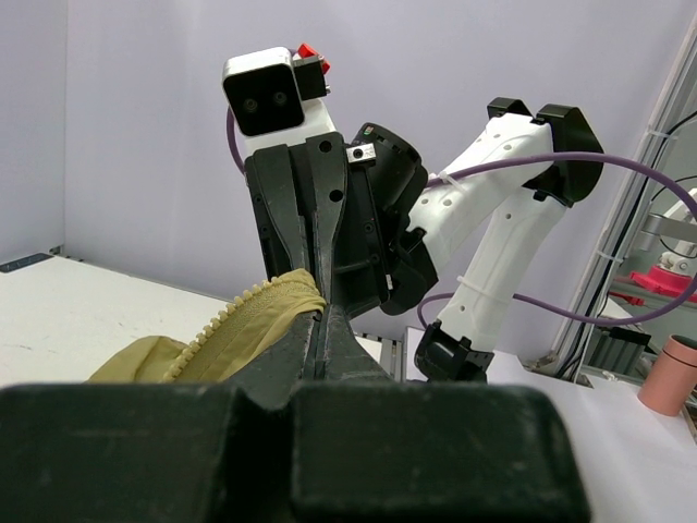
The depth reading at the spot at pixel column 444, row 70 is 712 millimeters.
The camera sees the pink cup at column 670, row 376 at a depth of 749 millimeters.
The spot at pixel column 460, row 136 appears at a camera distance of 740 millimeters.
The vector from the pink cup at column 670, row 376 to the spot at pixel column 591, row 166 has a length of 536 millimeters.
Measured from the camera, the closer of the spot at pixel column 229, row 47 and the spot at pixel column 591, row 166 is the spot at pixel column 591, row 166.
